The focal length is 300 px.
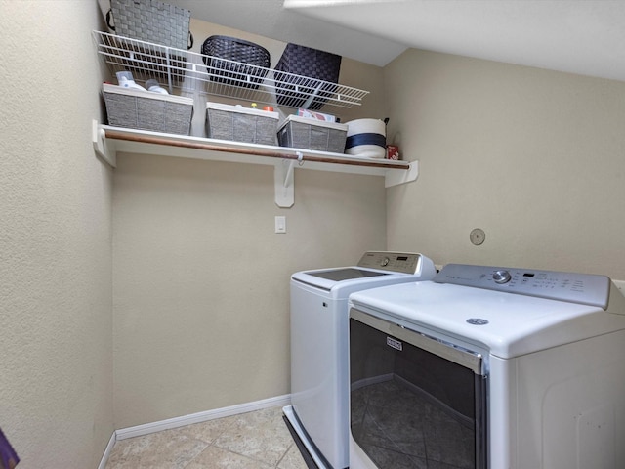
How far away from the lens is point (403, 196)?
2160mm

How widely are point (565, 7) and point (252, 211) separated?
1.65 metres

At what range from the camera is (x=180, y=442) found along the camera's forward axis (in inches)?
64.8

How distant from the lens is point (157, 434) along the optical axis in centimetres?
171

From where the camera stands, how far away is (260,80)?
1.86 m

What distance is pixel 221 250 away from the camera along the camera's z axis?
1.88 meters

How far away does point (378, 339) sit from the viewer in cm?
110

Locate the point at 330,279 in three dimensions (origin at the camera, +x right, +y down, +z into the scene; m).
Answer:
(0.09, 0.23, 1.51)

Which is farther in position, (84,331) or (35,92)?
(84,331)

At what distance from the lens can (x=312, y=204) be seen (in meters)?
2.12

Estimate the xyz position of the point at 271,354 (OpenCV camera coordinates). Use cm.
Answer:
(-27, 81, 199)

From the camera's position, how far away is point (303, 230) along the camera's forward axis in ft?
6.84

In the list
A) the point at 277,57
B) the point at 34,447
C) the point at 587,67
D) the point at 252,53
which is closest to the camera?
the point at 34,447

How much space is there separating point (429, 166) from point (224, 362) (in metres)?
1.82

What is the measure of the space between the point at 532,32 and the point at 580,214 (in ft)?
2.45

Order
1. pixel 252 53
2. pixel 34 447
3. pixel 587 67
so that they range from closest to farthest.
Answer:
pixel 34 447, pixel 587 67, pixel 252 53

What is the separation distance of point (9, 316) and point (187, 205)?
1.18m

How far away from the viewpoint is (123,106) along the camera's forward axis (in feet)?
4.69

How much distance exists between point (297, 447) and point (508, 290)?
134 centimetres

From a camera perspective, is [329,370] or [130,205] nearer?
[329,370]

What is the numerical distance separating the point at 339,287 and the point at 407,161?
3.96 feet

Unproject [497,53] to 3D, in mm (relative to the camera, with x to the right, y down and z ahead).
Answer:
(743, -728, 1186)

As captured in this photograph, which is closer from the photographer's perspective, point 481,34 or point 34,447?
point 34,447
